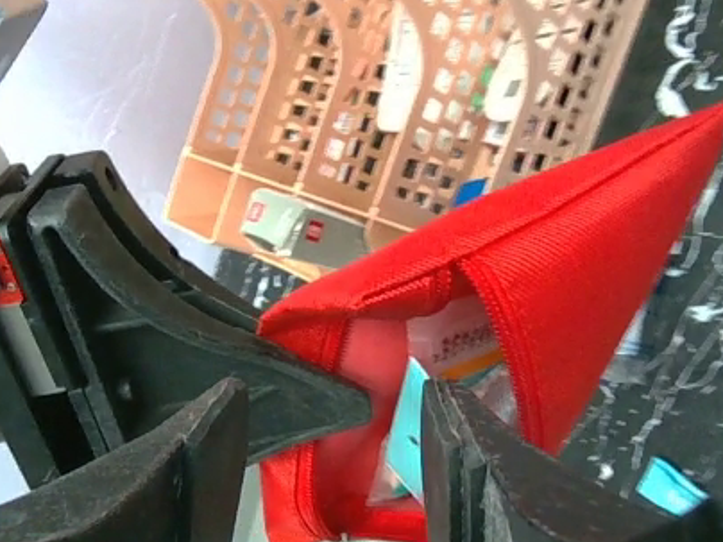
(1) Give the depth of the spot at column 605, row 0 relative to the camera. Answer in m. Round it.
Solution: 0.44 meters
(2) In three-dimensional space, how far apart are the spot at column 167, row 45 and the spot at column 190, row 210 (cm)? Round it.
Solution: 15 centimeters
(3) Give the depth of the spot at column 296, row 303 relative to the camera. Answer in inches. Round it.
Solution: 8 inches
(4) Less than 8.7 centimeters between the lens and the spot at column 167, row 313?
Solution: No
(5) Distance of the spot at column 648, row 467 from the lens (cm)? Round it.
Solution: 40 centimeters
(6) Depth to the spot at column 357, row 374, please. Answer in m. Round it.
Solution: 0.23 meters
